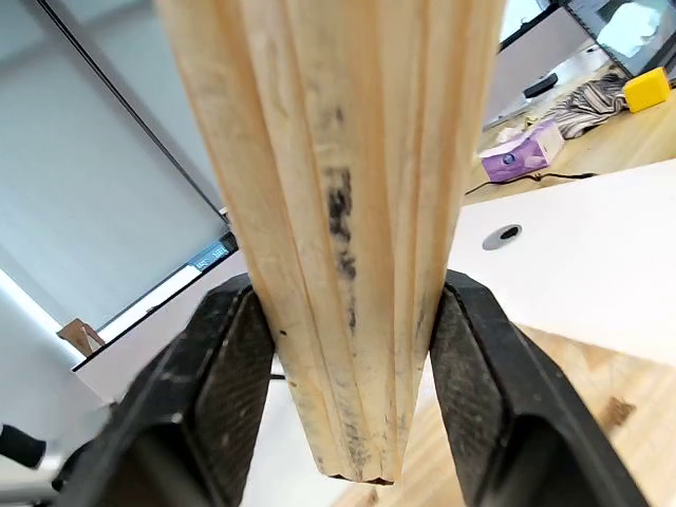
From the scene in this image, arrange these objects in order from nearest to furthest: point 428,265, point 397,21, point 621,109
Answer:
point 397,21 < point 428,265 < point 621,109

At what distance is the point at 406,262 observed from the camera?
0.07 metres

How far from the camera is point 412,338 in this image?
7.9 cm

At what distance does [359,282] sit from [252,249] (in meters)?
0.02

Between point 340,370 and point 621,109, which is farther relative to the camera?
point 621,109

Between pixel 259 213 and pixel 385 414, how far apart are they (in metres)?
0.07

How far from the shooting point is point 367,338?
3.03 inches

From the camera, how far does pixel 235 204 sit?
6.1 cm

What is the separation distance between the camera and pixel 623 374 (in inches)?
6.97

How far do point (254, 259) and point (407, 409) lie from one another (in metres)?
0.07

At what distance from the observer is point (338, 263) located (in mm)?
64

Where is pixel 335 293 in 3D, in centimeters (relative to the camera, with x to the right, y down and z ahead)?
(-0.2, 0.6, 6.9)

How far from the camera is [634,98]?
0.54 meters

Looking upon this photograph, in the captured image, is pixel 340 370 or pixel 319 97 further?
pixel 340 370

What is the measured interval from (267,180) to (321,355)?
0.05m

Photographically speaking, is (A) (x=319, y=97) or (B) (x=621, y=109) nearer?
(A) (x=319, y=97)

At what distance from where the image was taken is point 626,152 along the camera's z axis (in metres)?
0.47

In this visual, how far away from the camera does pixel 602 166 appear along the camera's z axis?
1.575 ft

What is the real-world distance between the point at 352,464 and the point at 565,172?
0.60 meters

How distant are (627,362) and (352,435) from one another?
17.3 cm

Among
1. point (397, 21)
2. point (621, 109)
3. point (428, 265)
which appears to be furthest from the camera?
point (621, 109)

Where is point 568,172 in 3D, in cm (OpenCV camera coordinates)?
(37.1, -15.3, 53.0)

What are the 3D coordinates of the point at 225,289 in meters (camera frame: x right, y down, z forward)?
(-0.027, 0.006, 0.074)
